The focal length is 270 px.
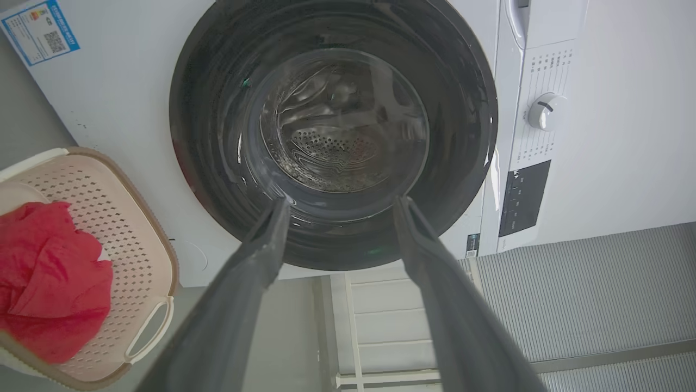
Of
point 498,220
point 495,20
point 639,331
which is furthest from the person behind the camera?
point 639,331

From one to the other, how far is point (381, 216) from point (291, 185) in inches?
7.47

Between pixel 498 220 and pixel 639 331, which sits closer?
pixel 498 220

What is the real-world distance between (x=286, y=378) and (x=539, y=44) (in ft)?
4.927

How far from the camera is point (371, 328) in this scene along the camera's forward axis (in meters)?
1.769

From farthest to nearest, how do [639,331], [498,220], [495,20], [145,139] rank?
1. [639,331]
2. [498,220]
3. [145,139]
4. [495,20]

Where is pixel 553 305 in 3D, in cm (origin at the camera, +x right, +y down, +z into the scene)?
(124.6, 70.7, 156.2)

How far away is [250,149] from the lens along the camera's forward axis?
1.560ft

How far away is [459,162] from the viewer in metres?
0.421

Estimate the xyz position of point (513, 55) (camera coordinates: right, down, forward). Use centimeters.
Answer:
(24.1, -19.2, 37.9)

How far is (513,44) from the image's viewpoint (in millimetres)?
371

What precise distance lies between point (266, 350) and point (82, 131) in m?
1.011

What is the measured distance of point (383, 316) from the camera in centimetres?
178.0

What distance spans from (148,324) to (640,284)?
231.6 centimetres

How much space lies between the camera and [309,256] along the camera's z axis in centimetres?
54.0

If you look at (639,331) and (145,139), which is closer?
(145,139)

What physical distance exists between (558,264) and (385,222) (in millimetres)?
1712

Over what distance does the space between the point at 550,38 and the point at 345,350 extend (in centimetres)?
192.9

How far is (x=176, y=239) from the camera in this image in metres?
0.571

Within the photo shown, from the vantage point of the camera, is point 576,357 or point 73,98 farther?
point 576,357

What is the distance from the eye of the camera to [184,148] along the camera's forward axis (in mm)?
419

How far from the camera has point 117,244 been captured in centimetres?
47.7

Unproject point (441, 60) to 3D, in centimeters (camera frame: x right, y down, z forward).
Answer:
(12.6, -16.9, 35.0)
